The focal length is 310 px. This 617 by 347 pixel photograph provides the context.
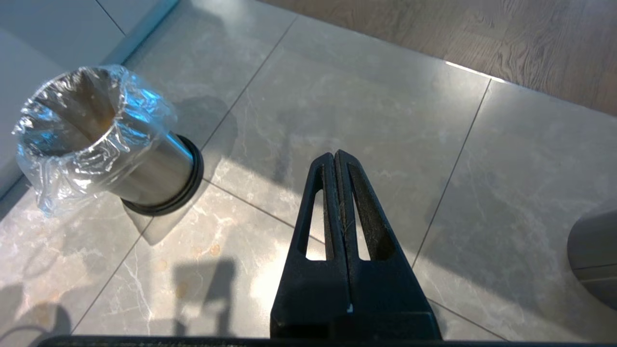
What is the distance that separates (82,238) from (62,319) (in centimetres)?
18.3

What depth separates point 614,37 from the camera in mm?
806

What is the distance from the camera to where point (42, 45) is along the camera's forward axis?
2.279 feet

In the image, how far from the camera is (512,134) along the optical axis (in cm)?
73.3

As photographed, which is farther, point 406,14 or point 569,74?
point 406,14

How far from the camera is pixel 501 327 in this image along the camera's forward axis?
1.947 ft

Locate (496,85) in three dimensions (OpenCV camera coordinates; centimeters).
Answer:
(48.1, -23.4, 78.4)

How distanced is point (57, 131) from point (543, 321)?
99.1 centimetres

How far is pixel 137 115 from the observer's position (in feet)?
1.768

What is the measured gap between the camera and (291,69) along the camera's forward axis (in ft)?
2.861

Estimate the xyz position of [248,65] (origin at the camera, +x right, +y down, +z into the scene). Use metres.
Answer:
(-0.176, -0.321, 0.891)

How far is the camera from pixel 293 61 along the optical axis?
881mm

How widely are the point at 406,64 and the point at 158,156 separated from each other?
2.182ft

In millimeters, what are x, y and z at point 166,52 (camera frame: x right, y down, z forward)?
(-437, -382, 942)

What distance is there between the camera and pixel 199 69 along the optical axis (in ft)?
2.970

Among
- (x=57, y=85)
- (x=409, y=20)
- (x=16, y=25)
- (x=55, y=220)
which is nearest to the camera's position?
(x=57, y=85)

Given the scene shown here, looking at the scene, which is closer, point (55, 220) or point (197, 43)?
point (55, 220)

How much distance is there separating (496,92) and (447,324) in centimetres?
57.2

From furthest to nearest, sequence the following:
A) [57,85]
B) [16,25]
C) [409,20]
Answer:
[409,20], [16,25], [57,85]

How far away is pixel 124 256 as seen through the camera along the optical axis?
72.9 centimetres

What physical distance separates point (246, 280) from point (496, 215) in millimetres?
566

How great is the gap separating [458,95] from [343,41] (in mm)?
352

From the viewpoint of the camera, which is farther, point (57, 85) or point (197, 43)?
point (197, 43)
